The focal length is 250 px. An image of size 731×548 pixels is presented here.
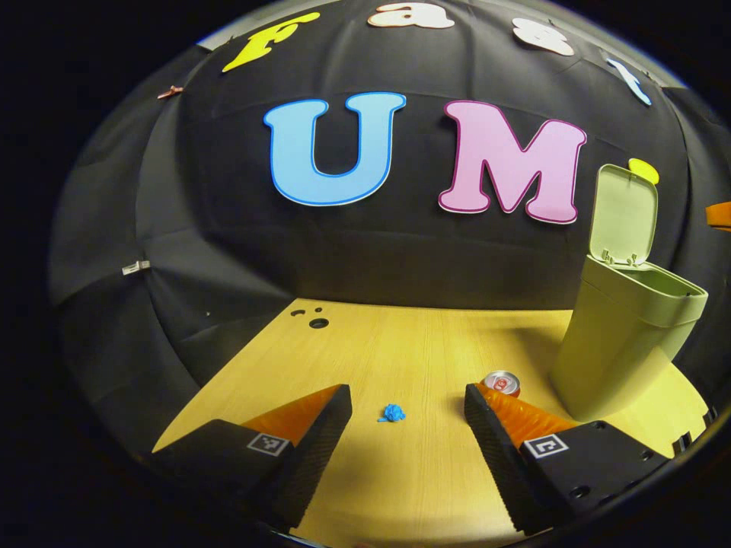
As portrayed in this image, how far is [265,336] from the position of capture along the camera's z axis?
1.760 feet

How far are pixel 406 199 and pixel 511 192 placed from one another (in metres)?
0.232

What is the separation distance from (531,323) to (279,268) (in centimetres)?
70.3

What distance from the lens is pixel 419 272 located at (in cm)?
58.2

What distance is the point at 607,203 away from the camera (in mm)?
222

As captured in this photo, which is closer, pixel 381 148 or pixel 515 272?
pixel 381 148

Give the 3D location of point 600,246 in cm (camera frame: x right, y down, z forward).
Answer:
(37.5, -5.7, 25.5)

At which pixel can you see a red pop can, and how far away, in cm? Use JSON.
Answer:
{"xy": [502, 381], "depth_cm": 25.3}

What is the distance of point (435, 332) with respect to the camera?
1.773ft

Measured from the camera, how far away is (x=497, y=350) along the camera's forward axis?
0.452 meters

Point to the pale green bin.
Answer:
[622,342]

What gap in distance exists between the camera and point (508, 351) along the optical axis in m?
0.441

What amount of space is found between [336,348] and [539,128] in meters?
0.723

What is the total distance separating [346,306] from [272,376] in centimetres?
32.6

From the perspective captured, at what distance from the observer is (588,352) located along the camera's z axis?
0.724 ft

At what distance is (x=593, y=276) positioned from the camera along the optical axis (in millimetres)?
229

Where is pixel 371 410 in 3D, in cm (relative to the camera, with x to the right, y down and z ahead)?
(0.0, 24.2, 32.8)

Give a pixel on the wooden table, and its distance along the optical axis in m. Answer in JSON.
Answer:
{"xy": [391, 342], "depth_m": 0.512}

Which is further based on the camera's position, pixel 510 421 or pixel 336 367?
pixel 336 367

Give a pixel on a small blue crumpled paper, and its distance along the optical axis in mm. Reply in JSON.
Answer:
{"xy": [392, 412], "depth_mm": 308}
